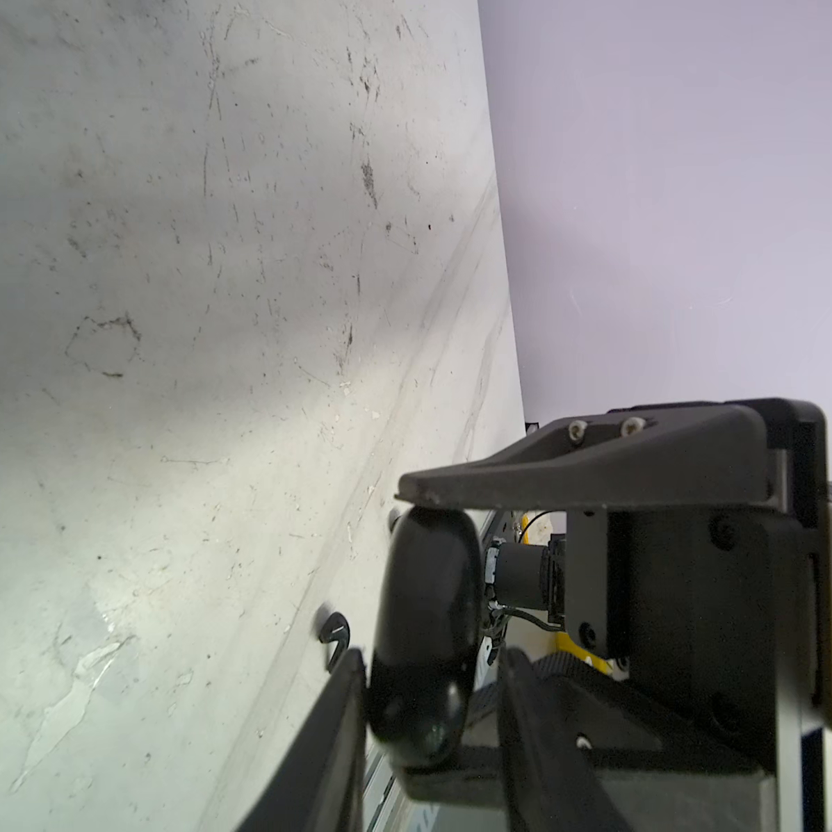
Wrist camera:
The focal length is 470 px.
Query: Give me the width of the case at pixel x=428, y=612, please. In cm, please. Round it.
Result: 2 centimeters
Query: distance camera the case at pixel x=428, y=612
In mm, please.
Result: 89 millimeters
